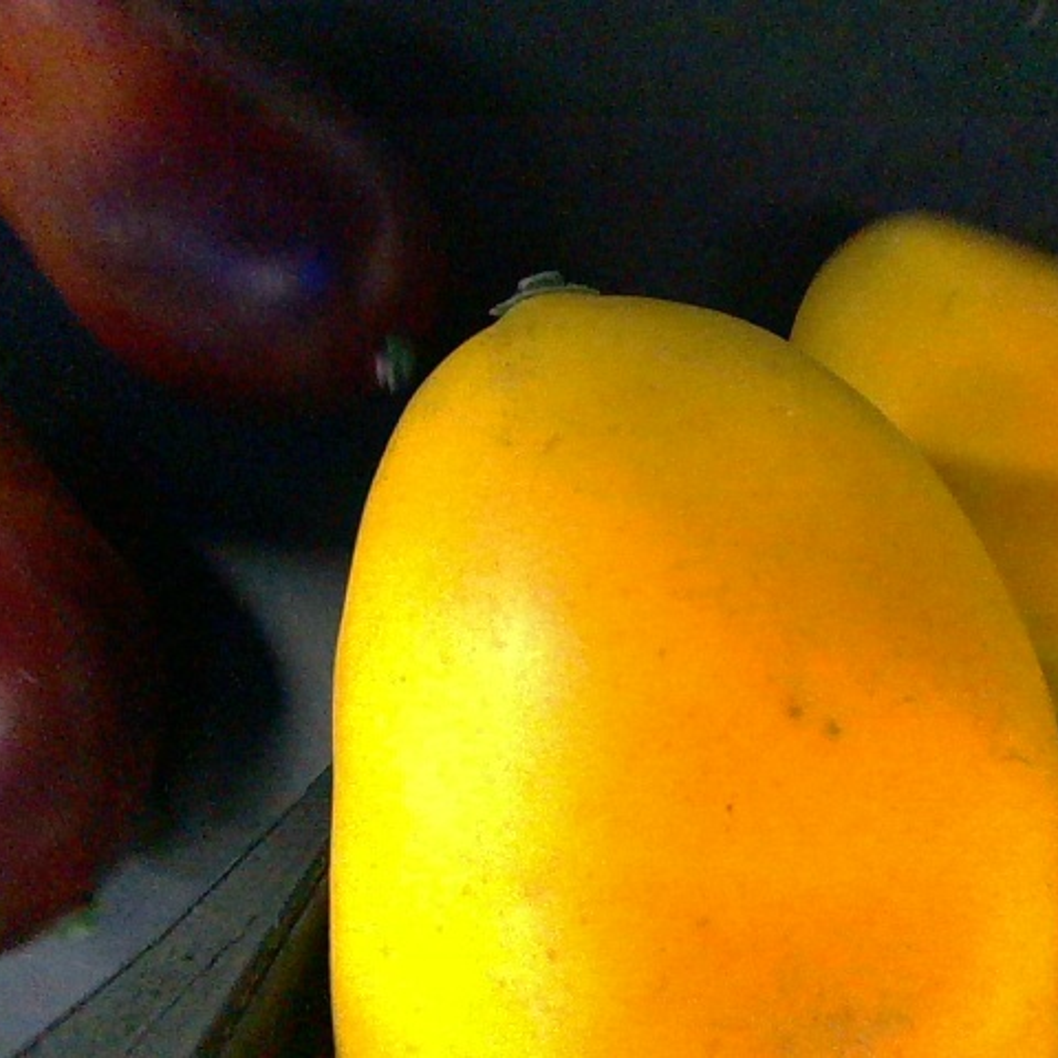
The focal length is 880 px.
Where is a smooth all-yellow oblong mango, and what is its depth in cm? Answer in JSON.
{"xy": [702, 770], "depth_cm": 6.1}
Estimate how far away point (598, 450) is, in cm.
6.6
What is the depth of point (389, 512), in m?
0.073
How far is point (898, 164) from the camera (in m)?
0.186
